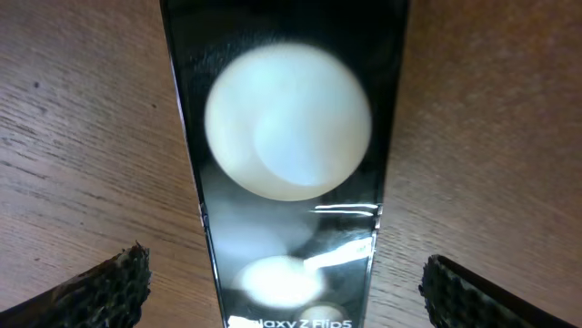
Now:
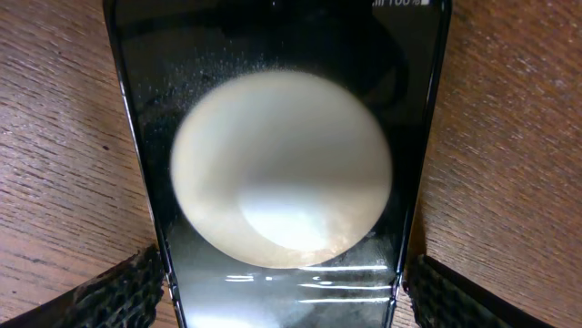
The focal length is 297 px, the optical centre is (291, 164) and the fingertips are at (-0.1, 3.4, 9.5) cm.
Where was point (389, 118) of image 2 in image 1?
[369, 82]
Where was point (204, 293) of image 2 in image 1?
[228, 220]
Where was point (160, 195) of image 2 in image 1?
[196, 141]
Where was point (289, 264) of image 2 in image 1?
[295, 197]
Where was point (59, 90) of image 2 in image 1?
[121, 61]
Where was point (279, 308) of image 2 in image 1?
[286, 234]
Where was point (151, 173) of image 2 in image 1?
[189, 124]
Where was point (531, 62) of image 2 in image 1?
[480, 36]
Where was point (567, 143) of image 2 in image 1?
[512, 102]
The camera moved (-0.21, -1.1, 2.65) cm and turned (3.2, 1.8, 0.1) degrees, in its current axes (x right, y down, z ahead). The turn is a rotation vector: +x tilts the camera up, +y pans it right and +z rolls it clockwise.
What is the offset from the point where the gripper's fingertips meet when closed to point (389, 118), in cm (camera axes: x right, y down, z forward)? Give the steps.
In image 1: (369, 82)
Lens distortion: small
With the camera's turn undone = (369, 82) rotated by (-3.2, -1.8, -0.1) degrees = (358, 100)
Shift in x = 358 - 389 = -31 px
Pixels from centre = 358 - 291 = 67 px
Depth = (focal length * move right - pixels from centre * move ahead) / shift = (297 * (-0.21) - 67 * 2.65) / (-31) = (-62.37 - 177.55) / (-31) = -239.92 / (-31) = 7.7 cm
Right of the camera = (x - centre x) * depth / focal length = (389 - 291) * 7.7 / 297 = 2.5 cm
Down from the camera = (y - centre y) * depth / focal length = (118 - 164) * 7.7 / 297 = -1.2 cm
From the fingertips = (right, down, depth) - fingertips = (2.5, -1.2, 7.7) - (-0.1, 3.4, 9.5) = (2.6, -4.6, -1.8) cm
Would closing now pinch that exact spot? no
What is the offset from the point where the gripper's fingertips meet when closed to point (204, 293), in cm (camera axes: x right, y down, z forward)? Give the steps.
In image 1: (228, 220)
Lens distortion: small
With the camera's turn undone = (228, 220) rotated by (-3.2, -1.8, -0.1) degrees = (217, 238)
Shift in y = 238 - 293 = -55 px
Pixels from centre = 238 - 164 = 74 px
Depth = (focal length * move down - pixels from centre * move ahead) / shift = (297 * (-1.1) - 74 * 2.65) / (-55) = (-326.7 - 196.1) / (-55) = -522.8 / (-55) = 9.5 cm
Right of the camera = (x - centre x) * depth / focal length = (204 - 291) * 9.5 / 297 = -2.8 cm
Down from the camera = (y - centre y) * depth / focal length = (293 - 164) * 9.5 / 297 = 4.1 cm
From the fingertips = (right, down, depth) - fingertips = (-2.8, 4.1, 9.5) - (-0.1, 3.4, 9.5) = (-2.7, 0.7, 0.0) cm
Would closing now pinch that exact spot? maybe
